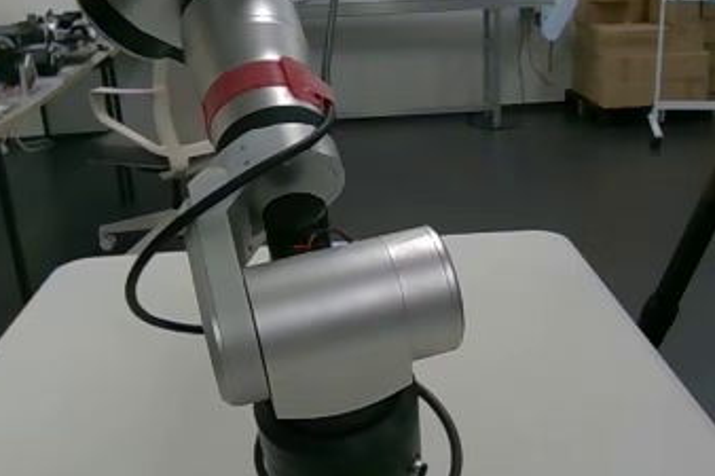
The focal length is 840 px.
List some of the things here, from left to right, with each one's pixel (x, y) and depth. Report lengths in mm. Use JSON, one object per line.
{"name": "white chair", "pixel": [180, 140], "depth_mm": 2807}
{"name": "brown cardboard box", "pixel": [603, 79], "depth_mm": 4557}

